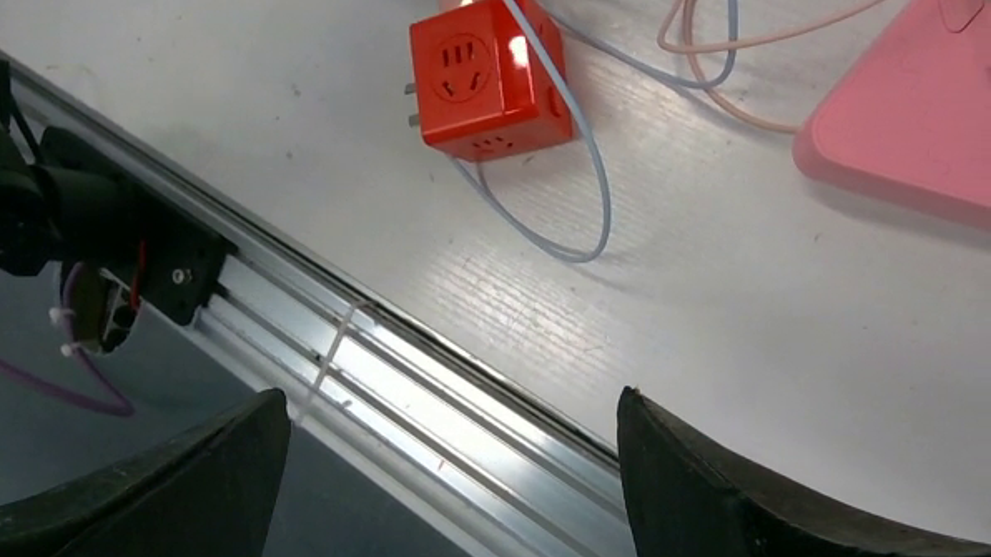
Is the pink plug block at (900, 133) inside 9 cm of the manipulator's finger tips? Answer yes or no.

no

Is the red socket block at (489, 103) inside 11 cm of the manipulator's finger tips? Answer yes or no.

no

